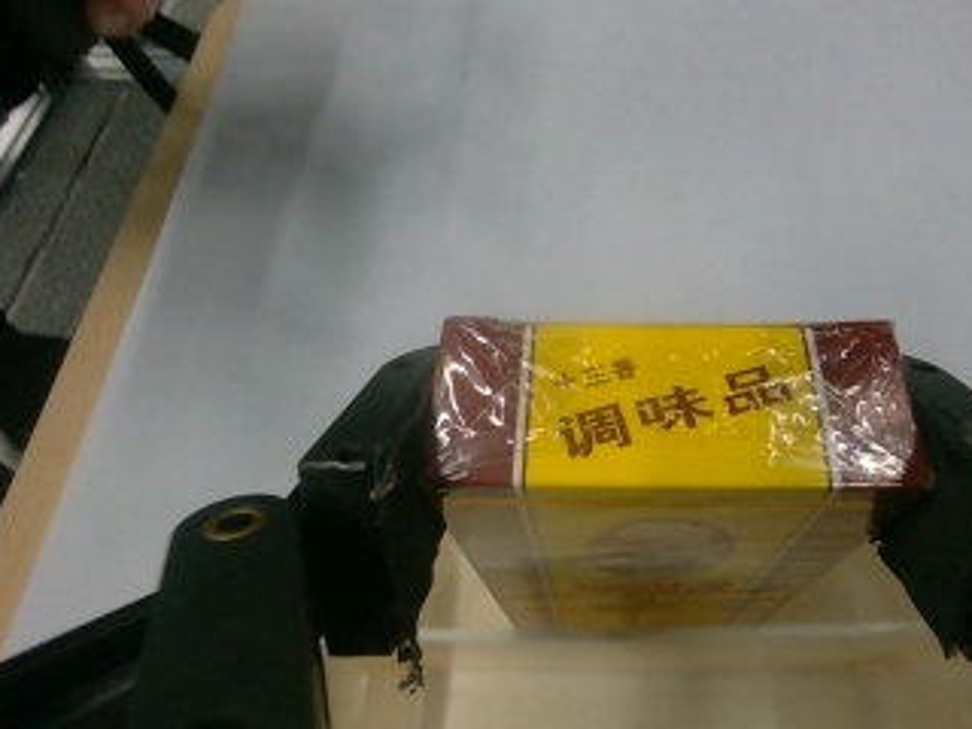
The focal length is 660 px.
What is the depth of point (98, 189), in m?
1.08
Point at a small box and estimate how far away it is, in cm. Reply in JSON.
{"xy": [675, 463], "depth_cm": 6.6}
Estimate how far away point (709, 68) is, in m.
0.29
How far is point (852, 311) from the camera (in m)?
0.23
